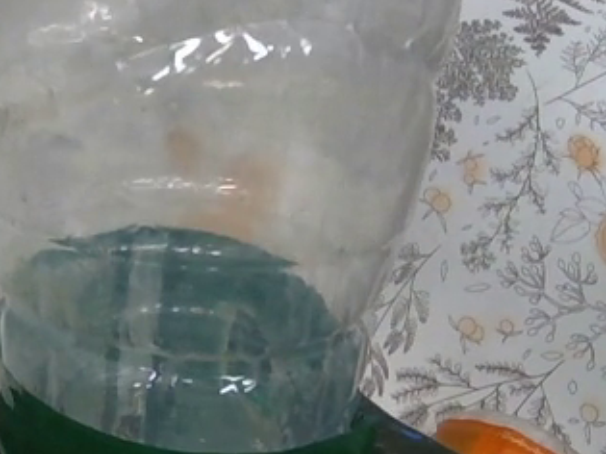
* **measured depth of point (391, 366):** 36cm
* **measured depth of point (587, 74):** 47cm
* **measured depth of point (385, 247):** 38cm
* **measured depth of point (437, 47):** 43cm
